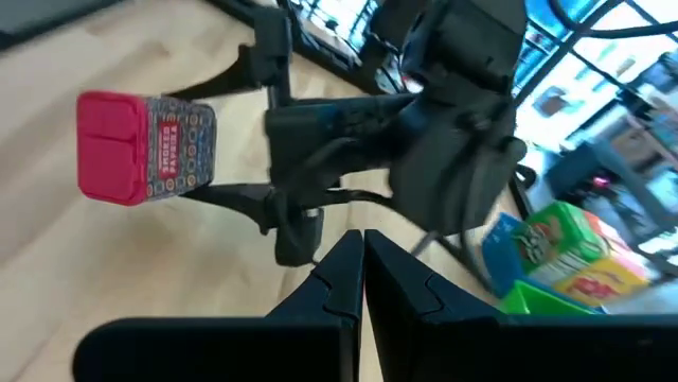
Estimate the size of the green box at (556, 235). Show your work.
True size ≈ 8.3 cm
Endpoints: (543, 209), (575, 273)
Size in the image = sqrt((575 - 543)^2 + (273 - 209)^2) = 72 px
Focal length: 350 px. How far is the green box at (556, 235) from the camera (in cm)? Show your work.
Depth = focal length * true size / size in the image = 350 * 8.3 / 72 = 40.3 cm
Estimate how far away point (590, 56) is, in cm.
368.3
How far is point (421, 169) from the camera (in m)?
0.178
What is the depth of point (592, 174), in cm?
306.7
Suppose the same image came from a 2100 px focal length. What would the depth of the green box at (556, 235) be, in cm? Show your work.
Depth = focal length * true size / size in the image = 2100 * 8.3 / 72 = 242.1 cm
